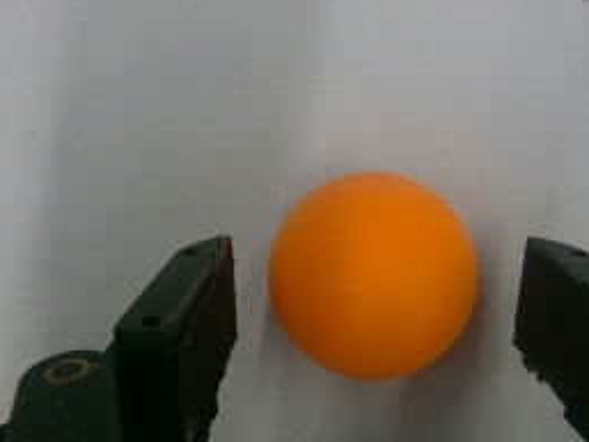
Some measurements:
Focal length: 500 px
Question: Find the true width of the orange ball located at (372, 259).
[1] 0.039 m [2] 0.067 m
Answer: 1

